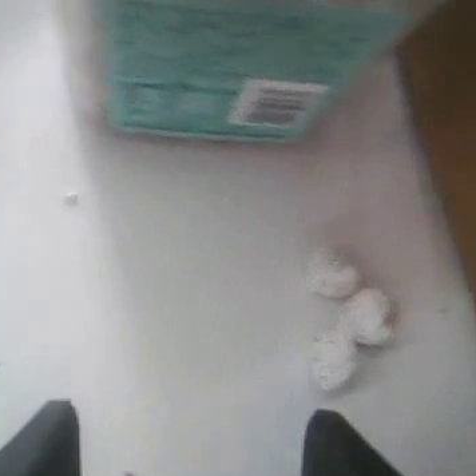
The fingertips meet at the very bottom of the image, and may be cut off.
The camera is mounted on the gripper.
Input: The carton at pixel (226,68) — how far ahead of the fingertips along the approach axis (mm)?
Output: 75 millimeters
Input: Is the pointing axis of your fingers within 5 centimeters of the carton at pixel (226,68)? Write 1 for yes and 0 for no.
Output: 0
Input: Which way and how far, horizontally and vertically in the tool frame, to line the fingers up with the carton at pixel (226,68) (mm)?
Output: right by 9 millimeters and up by 66 millimeters
